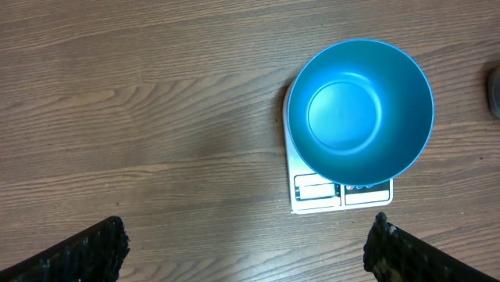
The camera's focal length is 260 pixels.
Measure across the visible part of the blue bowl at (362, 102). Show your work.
Real size ~ 16.7 cm
Edge pixels: (360, 39), (360, 185)
Size in pixels = 185 - 39 = 146 px
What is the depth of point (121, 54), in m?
0.388
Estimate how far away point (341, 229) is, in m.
0.399
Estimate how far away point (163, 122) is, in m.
0.392
